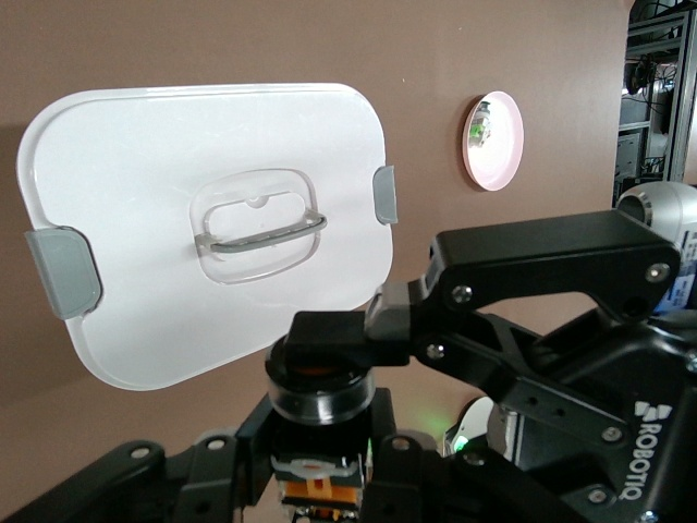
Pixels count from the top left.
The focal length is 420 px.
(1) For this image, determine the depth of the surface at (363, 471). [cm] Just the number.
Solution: 13
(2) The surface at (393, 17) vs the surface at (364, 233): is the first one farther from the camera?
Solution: Yes
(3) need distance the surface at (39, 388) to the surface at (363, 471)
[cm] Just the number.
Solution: 45
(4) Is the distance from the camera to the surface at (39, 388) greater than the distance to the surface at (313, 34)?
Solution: No
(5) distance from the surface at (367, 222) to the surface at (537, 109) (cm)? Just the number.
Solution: 66
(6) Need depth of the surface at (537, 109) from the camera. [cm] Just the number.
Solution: 91
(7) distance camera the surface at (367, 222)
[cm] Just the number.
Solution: 46
